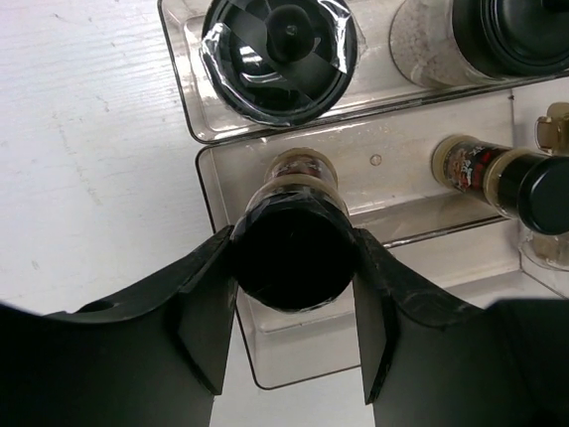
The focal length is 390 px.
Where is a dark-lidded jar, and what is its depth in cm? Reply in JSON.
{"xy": [550, 193], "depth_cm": 18.7}
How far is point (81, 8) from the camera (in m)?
0.236
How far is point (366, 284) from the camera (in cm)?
9.8
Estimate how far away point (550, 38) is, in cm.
16.5
